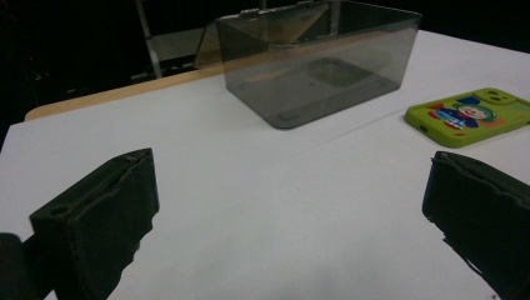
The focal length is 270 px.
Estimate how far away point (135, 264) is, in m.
0.194
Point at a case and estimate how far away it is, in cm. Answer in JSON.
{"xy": [460, 119], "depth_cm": 31.0}
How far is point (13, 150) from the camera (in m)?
0.310
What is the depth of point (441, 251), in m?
0.193
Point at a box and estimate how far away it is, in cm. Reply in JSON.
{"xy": [315, 55], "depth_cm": 28.6}
